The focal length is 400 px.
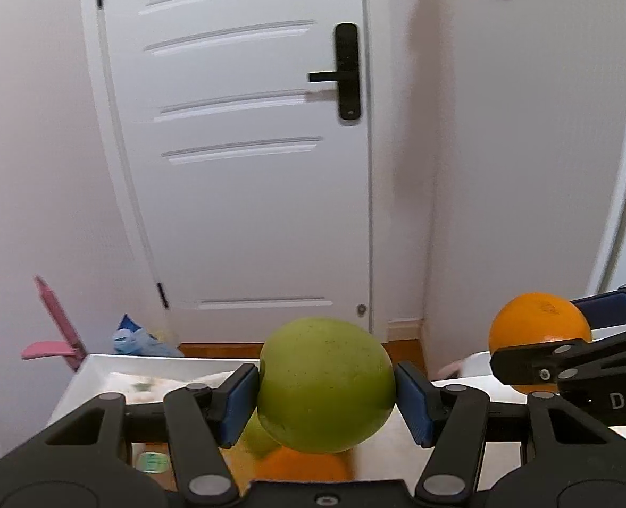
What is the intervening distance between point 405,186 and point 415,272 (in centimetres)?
31.4

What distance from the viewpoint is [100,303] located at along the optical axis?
3.548 ft

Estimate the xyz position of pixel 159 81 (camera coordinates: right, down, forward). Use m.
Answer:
(-0.446, -0.508, 1.019)

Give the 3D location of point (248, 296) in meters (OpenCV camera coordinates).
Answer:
(-0.229, 0.147, 1.381)

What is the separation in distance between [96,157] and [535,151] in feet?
3.756

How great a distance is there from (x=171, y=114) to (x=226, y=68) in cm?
21.3

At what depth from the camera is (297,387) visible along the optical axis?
120 millimetres

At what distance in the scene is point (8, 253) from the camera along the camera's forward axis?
2.274 ft

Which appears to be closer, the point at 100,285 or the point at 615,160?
the point at 615,160

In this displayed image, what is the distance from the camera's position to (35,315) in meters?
0.776

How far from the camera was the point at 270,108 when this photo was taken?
1057 mm

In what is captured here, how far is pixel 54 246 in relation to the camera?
869mm

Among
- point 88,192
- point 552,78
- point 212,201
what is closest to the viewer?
point 552,78

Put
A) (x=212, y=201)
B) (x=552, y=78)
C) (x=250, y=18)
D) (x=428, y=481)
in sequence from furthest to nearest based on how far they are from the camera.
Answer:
(x=212, y=201) > (x=250, y=18) > (x=552, y=78) > (x=428, y=481)

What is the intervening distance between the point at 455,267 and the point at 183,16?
1.009 m

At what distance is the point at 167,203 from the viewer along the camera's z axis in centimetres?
121.2

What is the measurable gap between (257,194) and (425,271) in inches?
23.93

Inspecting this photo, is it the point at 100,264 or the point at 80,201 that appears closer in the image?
the point at 80,201

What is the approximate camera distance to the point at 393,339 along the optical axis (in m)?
1.450

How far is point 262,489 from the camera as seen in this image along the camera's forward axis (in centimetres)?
5.8

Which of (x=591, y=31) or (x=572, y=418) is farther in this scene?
(x=591, y=31)

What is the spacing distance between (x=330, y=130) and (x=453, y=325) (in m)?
0.630

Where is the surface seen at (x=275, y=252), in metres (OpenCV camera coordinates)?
(-0.123, -0.005, 1.288)
